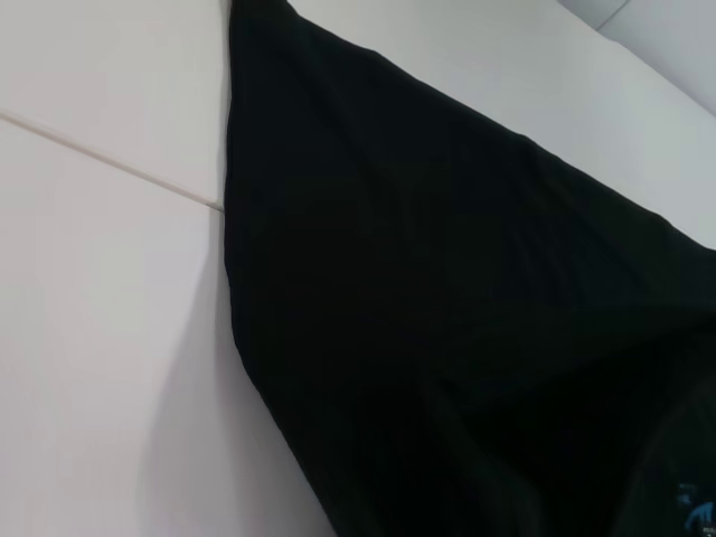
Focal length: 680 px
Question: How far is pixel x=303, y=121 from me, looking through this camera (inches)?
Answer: 14.6 inches

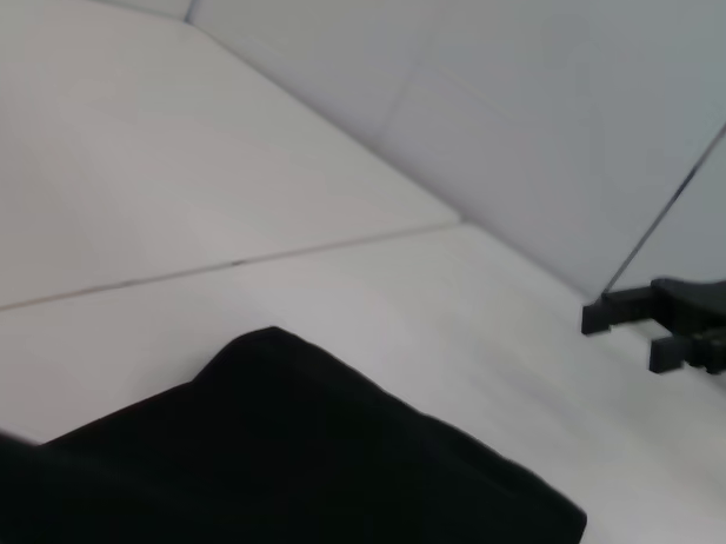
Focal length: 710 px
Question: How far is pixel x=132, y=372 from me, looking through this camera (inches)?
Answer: 15.7 inches

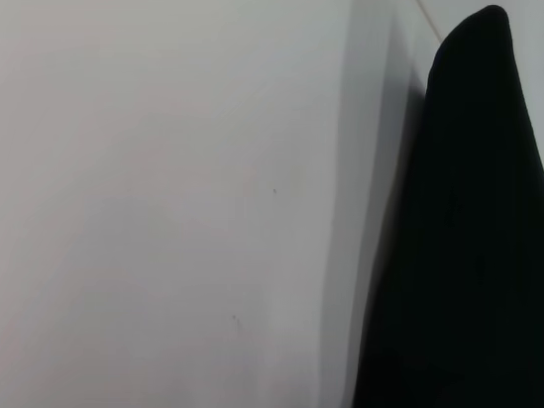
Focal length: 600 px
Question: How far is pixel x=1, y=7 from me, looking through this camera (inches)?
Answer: 4.9 inches

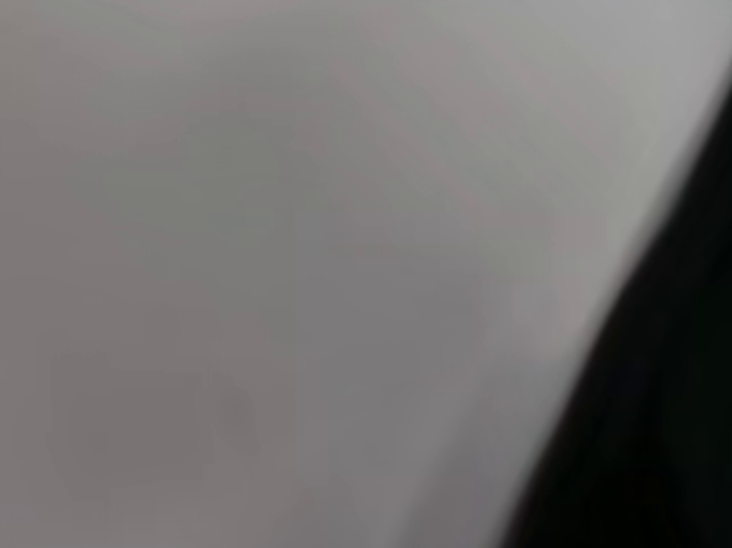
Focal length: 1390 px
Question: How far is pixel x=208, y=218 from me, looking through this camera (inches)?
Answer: 5.0 inches

